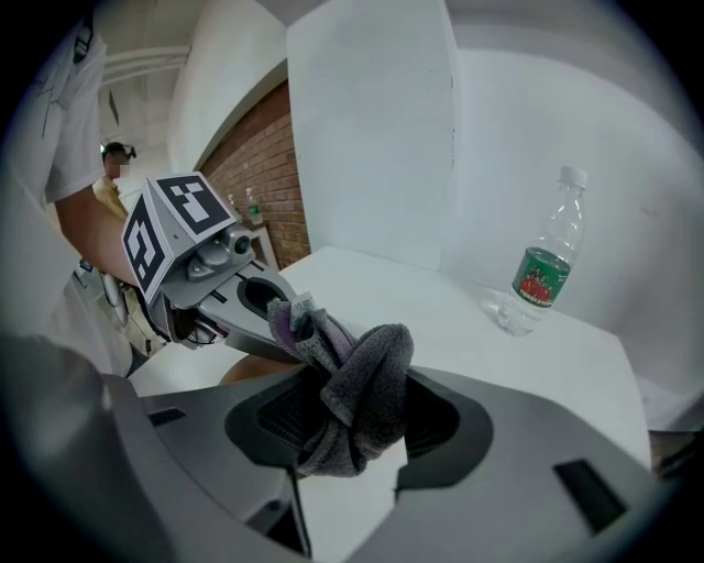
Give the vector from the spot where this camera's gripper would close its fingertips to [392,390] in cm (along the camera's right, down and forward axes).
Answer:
(2.6, 0.7, -2.7)

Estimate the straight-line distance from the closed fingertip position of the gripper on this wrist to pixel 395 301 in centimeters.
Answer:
18.6

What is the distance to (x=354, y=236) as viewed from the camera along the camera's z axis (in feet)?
1.41

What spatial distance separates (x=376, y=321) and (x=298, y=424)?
0.604 ft

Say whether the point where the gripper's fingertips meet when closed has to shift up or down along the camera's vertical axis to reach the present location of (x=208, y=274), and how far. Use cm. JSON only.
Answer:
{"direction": "up", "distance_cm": 5.9}

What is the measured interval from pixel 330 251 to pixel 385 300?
0.819 feet

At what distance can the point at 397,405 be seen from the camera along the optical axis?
0.252ft

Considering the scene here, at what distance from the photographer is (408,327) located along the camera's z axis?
23.0 centimetres

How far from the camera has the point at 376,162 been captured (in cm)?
29.4

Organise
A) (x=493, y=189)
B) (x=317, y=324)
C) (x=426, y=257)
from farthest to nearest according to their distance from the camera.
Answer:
(x=426, y=257)
(x=493, y=189)
(x=317, y=324)

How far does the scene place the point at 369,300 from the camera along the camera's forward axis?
0.28 metres

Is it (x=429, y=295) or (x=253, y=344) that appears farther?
(x=429, y=295)

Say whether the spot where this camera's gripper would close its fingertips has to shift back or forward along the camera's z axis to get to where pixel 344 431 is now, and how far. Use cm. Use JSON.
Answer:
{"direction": "back", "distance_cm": 3.2}

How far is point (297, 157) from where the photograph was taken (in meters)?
0.40

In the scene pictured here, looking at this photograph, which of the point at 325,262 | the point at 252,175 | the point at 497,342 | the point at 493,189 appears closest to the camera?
the point at 497,342

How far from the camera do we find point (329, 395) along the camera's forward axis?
7.6cm

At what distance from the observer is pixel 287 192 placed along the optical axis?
0.75 meters

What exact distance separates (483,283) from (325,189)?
44.4cm

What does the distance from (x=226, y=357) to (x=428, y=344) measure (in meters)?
0.29

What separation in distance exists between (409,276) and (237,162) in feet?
4.40

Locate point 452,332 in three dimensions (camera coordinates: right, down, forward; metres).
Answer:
(0.138, 0.074, 0.214)

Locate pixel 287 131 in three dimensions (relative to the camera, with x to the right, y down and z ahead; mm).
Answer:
(-303, -662, 556)

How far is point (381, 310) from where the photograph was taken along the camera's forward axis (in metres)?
0.26

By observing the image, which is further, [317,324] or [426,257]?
[426,257]

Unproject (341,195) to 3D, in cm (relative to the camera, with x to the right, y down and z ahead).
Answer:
(-3.7, -21.3, 38.5)

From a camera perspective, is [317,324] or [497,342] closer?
[317,324]

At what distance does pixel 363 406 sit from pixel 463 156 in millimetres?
361
